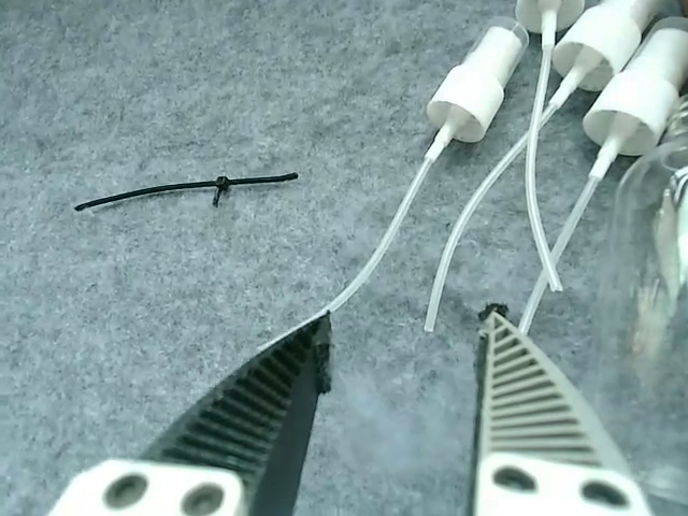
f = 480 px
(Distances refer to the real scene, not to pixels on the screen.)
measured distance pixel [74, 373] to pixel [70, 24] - 194 mm
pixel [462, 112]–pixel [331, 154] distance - 57 mm
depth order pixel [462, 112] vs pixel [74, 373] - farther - pixel [74, 373]
